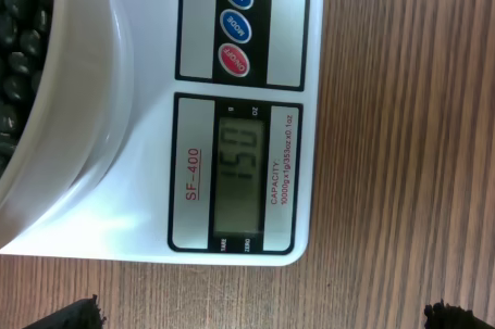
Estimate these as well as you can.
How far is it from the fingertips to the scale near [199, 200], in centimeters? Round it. 7
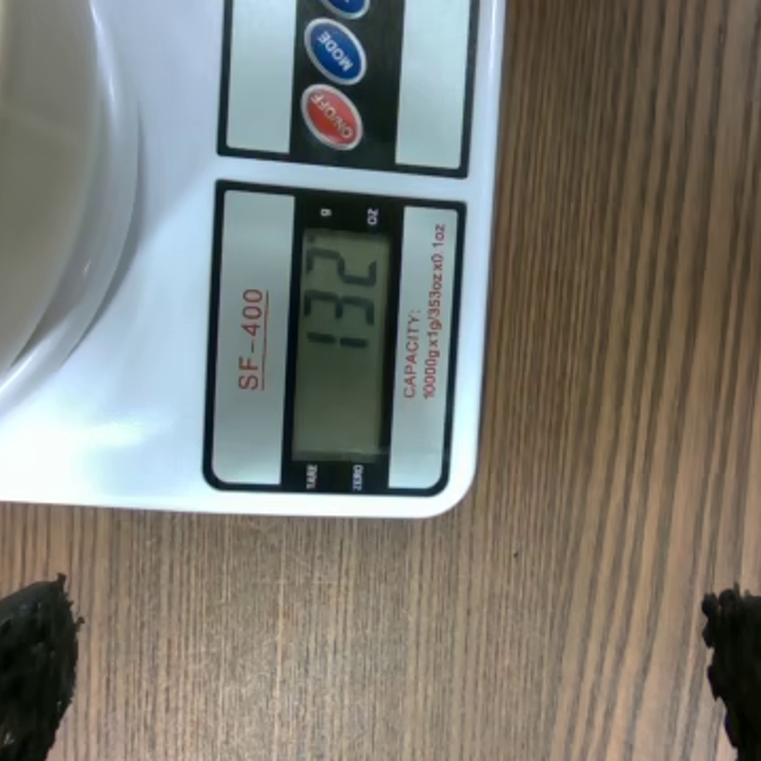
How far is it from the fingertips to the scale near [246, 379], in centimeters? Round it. 8
